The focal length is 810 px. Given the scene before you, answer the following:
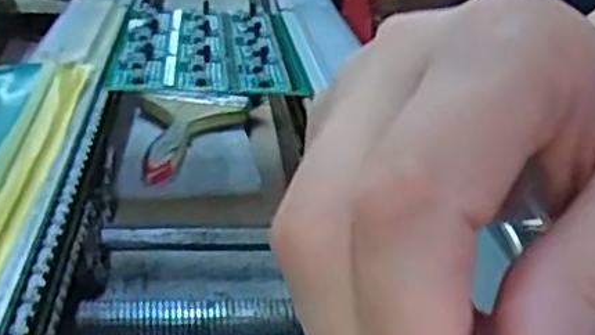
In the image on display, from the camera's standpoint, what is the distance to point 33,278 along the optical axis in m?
0.278

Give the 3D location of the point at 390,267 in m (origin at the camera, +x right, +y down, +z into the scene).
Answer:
(0.014, 0.015, 0.119)

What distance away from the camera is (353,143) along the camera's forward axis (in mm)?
138

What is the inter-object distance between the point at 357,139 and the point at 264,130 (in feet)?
1.936

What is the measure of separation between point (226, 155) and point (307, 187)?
505 mm

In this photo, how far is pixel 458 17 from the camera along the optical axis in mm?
146

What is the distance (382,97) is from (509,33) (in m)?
0.024

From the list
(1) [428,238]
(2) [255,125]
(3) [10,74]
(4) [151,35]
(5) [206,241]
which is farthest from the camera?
(2) [255,125]

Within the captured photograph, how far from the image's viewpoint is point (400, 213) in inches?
4.66

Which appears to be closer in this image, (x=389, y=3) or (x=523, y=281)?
(x=523, y=281)

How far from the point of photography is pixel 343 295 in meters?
0.129

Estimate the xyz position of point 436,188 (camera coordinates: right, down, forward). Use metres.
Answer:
(0.020, 0.003, 0.119)

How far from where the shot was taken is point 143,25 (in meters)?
0.600

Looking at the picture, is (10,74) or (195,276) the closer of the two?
(10,74)

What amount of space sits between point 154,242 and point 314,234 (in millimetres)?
338

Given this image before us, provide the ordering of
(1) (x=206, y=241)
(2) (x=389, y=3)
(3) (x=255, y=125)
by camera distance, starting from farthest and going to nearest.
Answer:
(2) (x=389, y=3)
(3) (x=255, y=125)
(1) (x=206, y=241)

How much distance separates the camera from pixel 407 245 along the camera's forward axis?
0.118 metres

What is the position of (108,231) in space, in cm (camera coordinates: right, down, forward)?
(-10.5, 3.6, 44.8)

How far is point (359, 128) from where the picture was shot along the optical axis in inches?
5.50

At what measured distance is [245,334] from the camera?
0.387 meters

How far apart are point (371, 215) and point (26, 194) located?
0.226 metres

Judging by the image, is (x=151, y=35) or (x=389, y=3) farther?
(x=389, y=3)
